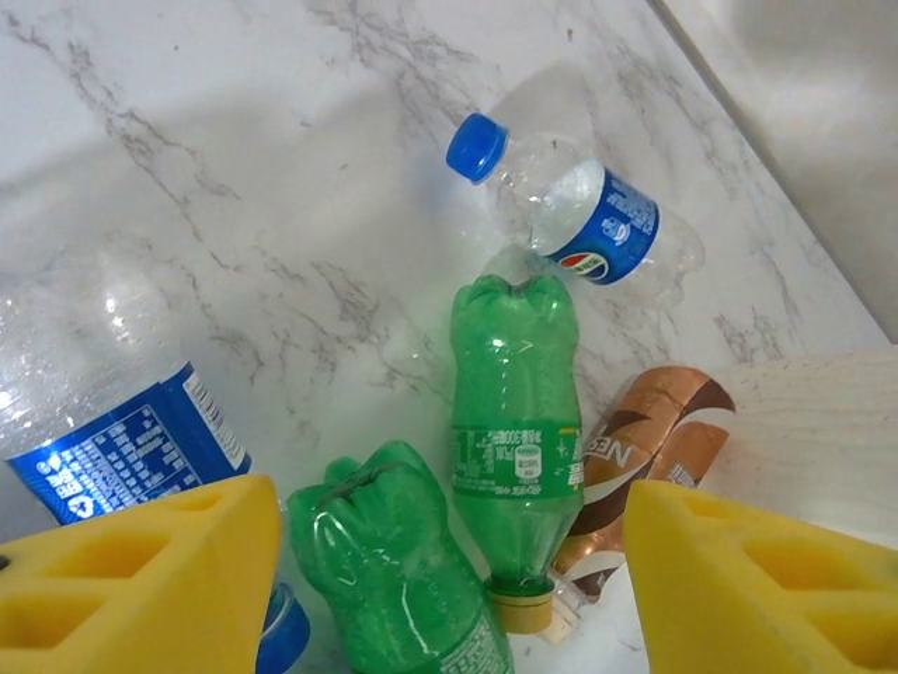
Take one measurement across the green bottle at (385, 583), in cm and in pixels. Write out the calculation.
Actual size: about 5.4 cm
Endpoints: (331, 607), (461, 550)
Size in the image = sqrt((461 - 331)^2 + (607 - 550)^2) = 142 px
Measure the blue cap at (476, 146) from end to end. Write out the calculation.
Actual size: about 2.9 cm
Endpoints: (459, 173), (493, 122)
Size in the image = sqrt((493 - 459)^2 + (173 - 122)^2) = 61 px
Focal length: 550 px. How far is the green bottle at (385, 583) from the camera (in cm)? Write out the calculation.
Depth = focal length * actual size / size in the image = 550 * 5.4 / 142 = 20.9 cm
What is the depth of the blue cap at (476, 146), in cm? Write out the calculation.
Depth = focal length * actual size / size in the image = 550 * 2.9 / 61 = 26.1 cm
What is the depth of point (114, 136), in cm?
21.3
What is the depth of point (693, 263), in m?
0.317
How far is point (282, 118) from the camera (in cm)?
25.0
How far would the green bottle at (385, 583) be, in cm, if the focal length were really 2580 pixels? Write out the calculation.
Depth = focal length * actual size / size in the image = 2580 * 5.4 / 142 = 98.1 cm
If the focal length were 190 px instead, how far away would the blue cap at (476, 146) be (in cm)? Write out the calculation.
Depth = focal length * actual size / size in the image = 190 * 2.9 / 61 = 9.0 cm
